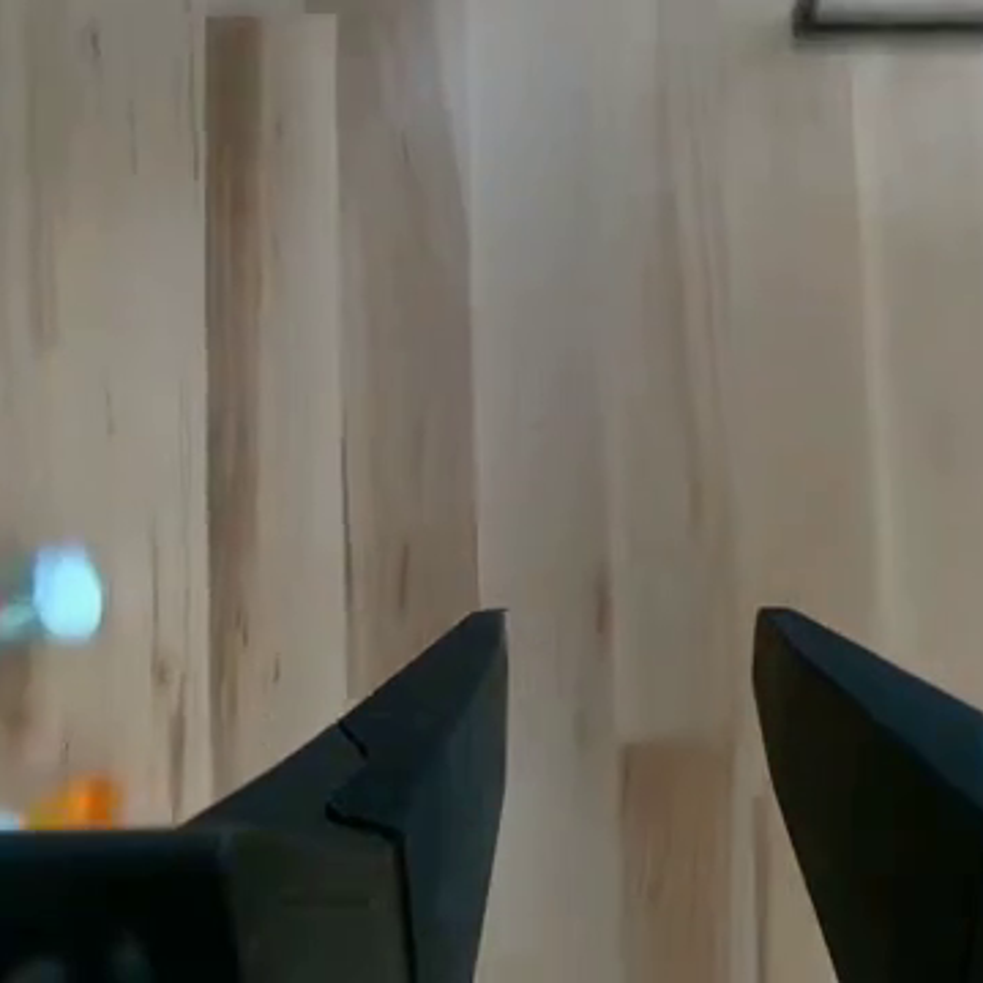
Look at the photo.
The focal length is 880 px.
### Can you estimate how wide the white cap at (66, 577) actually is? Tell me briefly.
I'd estimate 21 millimetres.

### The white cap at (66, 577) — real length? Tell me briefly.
Approximately 30 millimetres.

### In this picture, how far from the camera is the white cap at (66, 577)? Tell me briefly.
That's 266 millimetres.

